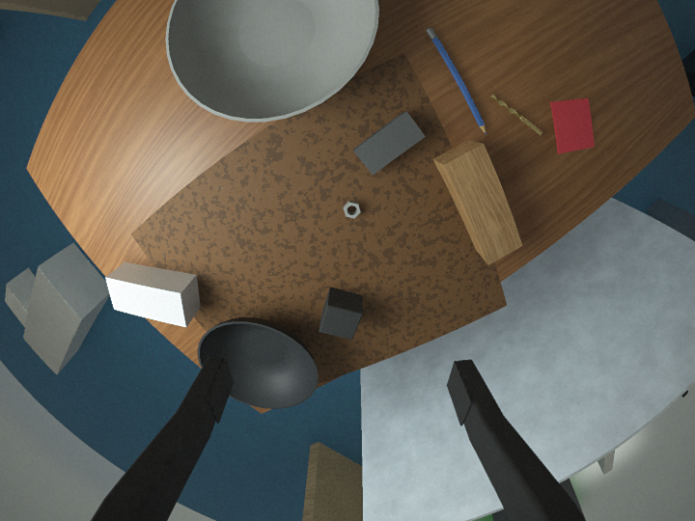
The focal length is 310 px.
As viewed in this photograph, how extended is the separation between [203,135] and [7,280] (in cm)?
267.8

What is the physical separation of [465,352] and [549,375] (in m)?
0.237

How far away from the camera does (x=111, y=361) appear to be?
154.3 cm

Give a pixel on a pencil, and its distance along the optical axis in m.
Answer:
[457, 77], 0.253 m

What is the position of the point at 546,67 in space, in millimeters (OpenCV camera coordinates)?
(221, -214, 243)

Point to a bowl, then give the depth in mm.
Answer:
(267, 53), 248 mm

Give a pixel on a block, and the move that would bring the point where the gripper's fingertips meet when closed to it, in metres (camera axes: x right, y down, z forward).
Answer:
(389,142), offset (0.042, -0.149, 0.176)

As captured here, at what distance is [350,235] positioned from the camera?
13.29 inches

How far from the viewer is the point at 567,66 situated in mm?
238

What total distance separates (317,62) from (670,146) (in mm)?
1855

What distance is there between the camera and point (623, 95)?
241 mm

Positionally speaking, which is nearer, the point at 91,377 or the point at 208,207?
the point at 208,207

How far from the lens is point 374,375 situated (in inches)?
34.08

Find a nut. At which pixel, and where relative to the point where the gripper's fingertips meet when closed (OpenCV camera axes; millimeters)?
(353, 213), offset (9, -88, 225)

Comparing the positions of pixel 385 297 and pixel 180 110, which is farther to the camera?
pixel 385 297

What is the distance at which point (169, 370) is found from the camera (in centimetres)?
152.3

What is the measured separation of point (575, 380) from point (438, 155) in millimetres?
503

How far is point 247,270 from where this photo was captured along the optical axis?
35.9cm

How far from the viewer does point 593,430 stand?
0.348 metres

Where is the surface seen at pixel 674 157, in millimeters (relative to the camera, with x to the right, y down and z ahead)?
(1734, -545, 895)
